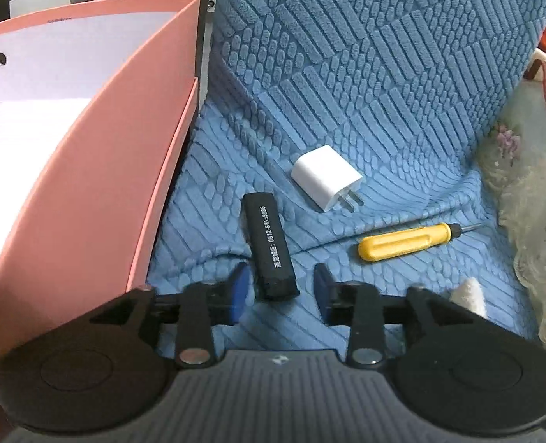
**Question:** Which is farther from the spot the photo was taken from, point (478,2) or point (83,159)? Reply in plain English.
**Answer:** Point (478,2) is further.

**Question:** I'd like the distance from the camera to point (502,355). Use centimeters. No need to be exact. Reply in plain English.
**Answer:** Approximately 5 cm.

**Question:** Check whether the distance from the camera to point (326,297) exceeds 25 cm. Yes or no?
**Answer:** No

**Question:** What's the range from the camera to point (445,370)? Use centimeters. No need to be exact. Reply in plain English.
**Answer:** The depth is 5 cm.

